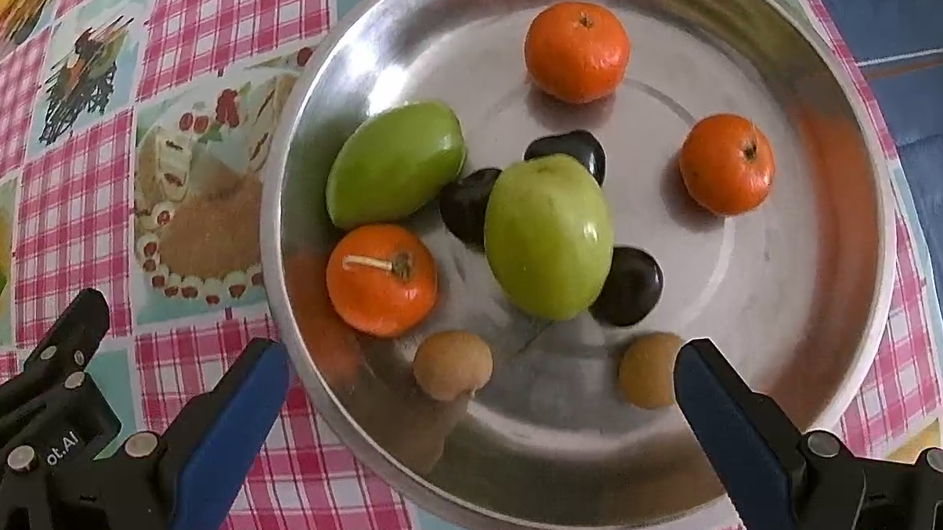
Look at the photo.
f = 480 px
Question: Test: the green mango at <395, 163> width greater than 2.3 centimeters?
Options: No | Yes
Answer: Yes

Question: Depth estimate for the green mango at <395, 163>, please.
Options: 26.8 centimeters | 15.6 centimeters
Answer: 15.6 centimeters

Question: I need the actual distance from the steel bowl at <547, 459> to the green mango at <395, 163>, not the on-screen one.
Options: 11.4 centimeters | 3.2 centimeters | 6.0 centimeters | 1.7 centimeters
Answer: 11.4 centimeters

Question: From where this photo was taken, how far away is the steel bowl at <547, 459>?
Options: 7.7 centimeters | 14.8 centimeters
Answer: 14.8 centimeters

